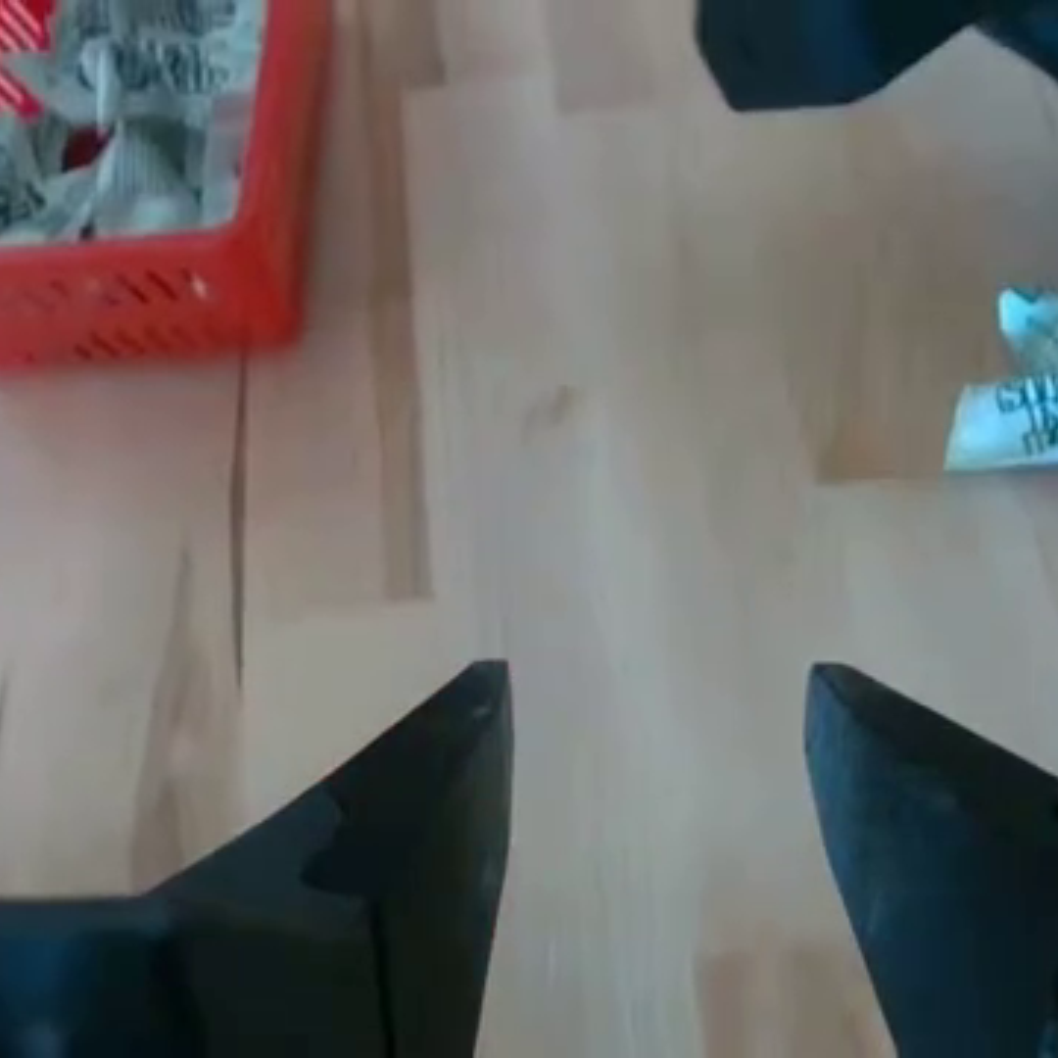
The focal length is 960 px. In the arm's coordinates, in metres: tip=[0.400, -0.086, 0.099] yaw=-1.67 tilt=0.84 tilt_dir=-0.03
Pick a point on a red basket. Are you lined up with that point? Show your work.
Red basket: at (166, 295)
Going straight down, the gripper lands at: (660, 845)
Error right in the image ≈ -0.103 m
Error up in the image ≈ 0.107 m
Image right, in the arm's axes = (cos(yaw), sin(yaw)) = (cos(-1.67), sin(-1.67)) = (-0.099, -0.995)
Image up, in the arm's axes = (-sin(yaw), cos(yaw)) = (0.995, -0.099)
Move = error right * image right + error up * image up = -0.103 * (-0.099, -0.995) + 0.107 * (0.995, -0.099) = (0.117, 0.092) m
Goal = tip + move = (0.400, -0.086) + (0.117, 0.092) = (0.517, 0.006) m
Distance to move = sqrt(0.117^2 + 0.092^2) = 0.149 m
Lined up (within 0.02 m)? 0.149 >= 0.02, so no
